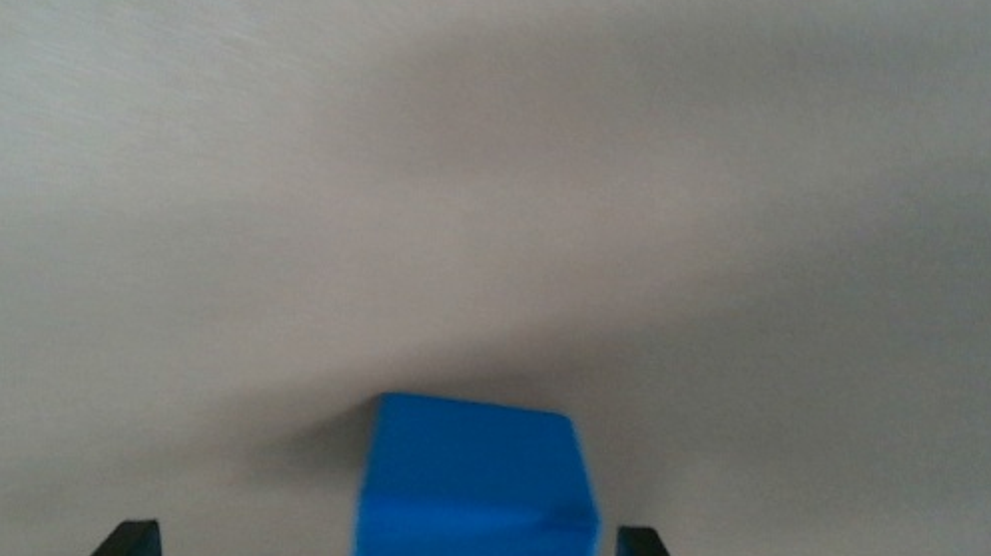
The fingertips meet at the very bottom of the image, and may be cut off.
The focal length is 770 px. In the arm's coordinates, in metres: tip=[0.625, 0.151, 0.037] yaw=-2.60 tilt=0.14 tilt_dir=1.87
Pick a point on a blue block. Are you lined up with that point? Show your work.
Blue block: pixel (469, 553)
Going straight down, the gripper lands at: (396, 544)
Offset right in the picture ≈ 0.015 m
Offset up in the picture ≈ 0.002 m
Picture right, in the arm's axes = (cos(yaw), sin(yaw)) = (cos(-2.60), sin(-2.60)) = (-0.857, -0.516)
Picture up, in the arm's axes = (-sin(yaw), cos(yaw)) = (0.516, -0.857)
Move = offset right * picture right + offset up * picture up = 0.015 * (-0.857, -0.516) + 0.002 * (0.516, -0.857) = (-0.012, -0.009) m
New position = tip + move = (0.625, 0.151) + (-0.012, -0.009) = (0.613, 0.142) m
Length of the move = sqrt((-0.012)^2 + (-0.009)^2) = 0.015 m
Lined up (within 0.02 m)? 0.015 < 0.02, so yes
